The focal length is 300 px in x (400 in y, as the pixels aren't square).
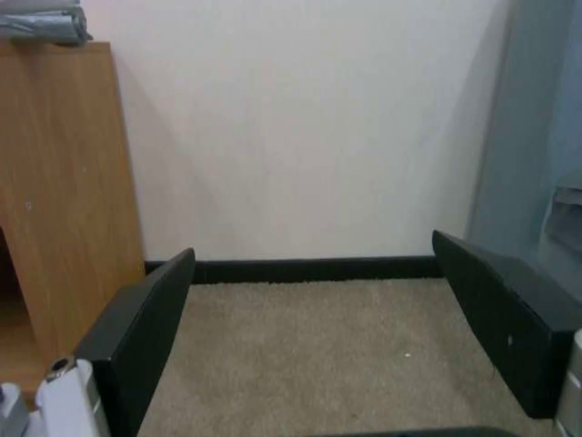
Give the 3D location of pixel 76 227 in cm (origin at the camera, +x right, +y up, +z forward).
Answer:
(-36.2, -0.8, 49.3)

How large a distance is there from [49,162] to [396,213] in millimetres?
713

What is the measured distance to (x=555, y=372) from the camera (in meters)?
0.071

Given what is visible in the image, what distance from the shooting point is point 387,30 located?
2.059 ft

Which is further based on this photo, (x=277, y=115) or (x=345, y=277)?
(x=345, y=277)

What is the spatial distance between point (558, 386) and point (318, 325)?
63.3cm

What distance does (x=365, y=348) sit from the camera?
0.642 m

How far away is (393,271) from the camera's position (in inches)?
31.95

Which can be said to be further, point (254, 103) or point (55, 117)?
point (254, 103)

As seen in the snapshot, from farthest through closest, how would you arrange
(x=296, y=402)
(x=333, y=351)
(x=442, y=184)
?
1. (x=442, y=184)
2. (x=333, y=351)
3. (x=296, y=402)

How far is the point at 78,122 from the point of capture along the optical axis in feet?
1.645

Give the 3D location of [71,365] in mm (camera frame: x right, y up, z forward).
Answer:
(-52, -26, 69)

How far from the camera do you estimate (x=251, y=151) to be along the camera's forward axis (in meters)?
0.691

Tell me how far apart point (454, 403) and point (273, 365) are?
35.1cm

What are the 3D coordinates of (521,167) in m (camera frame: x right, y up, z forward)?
(0.471, 0.081, 0.593)

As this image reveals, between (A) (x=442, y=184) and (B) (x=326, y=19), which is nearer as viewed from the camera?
(B) (x=326, y=19)

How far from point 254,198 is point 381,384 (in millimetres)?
416

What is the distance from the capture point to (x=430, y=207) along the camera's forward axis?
0.762 meters

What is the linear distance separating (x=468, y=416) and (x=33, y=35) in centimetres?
80.5

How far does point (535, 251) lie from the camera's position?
0.554 metres

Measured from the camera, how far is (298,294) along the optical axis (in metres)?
0.765

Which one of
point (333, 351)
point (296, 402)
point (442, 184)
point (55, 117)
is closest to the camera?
point (55, 117)

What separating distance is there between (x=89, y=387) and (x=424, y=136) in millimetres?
755
